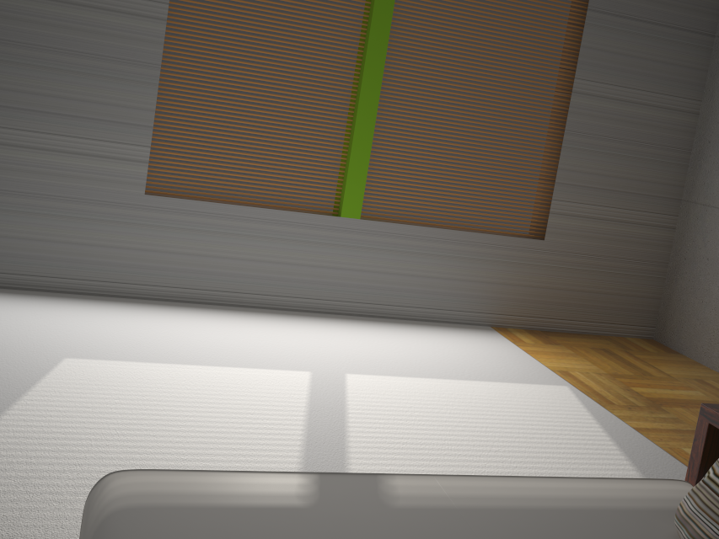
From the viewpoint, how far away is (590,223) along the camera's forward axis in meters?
5.47

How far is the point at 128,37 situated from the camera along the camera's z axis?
4277 millimetres

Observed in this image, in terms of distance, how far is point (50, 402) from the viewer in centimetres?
310

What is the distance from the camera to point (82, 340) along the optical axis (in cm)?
383

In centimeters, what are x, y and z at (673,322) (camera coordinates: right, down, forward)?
(232, 38, 567)

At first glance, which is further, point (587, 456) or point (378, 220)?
point (378, 220)

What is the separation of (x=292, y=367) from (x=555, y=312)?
2.40 meters

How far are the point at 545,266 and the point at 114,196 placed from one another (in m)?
3.03

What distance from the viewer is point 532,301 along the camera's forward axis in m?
5.49

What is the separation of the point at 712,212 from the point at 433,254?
202 cm

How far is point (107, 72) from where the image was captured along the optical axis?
4293 mm

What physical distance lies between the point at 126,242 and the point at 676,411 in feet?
11.0

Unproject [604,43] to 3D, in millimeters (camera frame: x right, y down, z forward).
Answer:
(1726, -1589, 5160)

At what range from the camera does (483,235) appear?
17.2 ft

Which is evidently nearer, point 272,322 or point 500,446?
point 500,446

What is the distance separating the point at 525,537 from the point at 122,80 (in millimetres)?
3608

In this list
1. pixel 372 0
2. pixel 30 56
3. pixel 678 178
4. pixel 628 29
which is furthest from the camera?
pixel 678 178

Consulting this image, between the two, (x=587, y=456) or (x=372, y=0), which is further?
(x=372, y=0)

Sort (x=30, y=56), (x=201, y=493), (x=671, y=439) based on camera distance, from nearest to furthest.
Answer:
(x=201, y=493), (x=671, y=439), (x=30, y=56)

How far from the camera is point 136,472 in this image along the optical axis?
5.46 ft

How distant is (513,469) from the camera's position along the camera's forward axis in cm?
323

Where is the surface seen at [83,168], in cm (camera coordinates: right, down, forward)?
(-166, -61, 439)

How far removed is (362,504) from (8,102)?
3542 mm
